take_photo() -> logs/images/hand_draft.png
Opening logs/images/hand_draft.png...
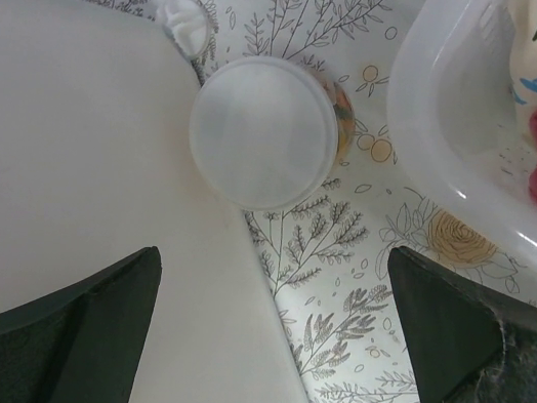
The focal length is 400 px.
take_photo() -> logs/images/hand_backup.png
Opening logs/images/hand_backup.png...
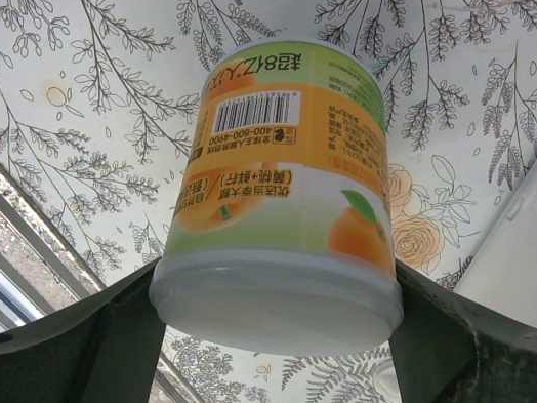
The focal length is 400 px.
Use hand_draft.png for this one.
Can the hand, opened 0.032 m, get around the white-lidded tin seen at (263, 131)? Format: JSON {"answer": false}
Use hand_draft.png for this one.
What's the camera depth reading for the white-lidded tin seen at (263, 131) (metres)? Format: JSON {"answer_m": 0.169}
